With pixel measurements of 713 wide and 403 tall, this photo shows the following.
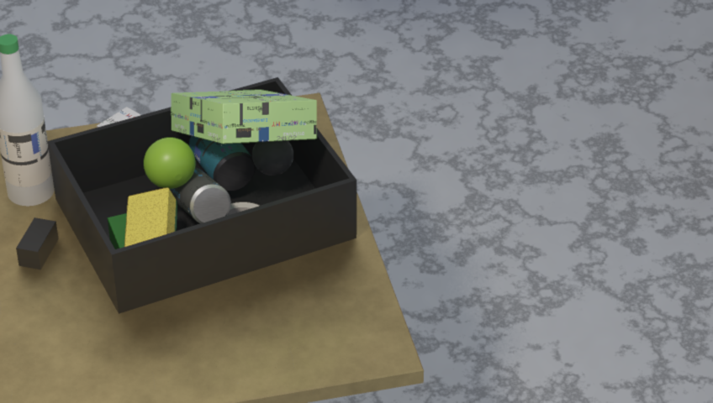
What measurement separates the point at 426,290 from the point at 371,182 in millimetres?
371

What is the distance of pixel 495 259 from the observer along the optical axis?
3633mm

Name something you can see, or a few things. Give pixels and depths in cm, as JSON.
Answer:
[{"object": "can", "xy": [224, 162], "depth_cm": 272.7}, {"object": "sponge", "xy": [150, 216], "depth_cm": 261.7}]

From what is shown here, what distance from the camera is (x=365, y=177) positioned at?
384.1 centimetres

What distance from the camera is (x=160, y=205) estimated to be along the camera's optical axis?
262.5 centimetres

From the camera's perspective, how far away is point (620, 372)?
3381 mm

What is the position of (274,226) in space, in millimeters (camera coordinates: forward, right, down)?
(2631, -126, 38)

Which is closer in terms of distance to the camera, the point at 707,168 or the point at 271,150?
the point at 271,150

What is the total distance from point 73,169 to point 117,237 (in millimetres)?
190

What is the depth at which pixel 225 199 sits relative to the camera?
8.776 feet

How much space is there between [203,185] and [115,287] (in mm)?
223

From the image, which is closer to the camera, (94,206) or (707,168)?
(94,206)

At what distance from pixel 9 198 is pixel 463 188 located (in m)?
1.296

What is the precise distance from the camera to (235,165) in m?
2.741

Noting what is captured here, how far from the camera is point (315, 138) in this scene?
8.751 feet

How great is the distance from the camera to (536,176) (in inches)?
151.43

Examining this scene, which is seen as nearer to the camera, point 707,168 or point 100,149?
point 100,149

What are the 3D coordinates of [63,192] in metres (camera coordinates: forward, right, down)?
(2.721, -0.464, -0.014)
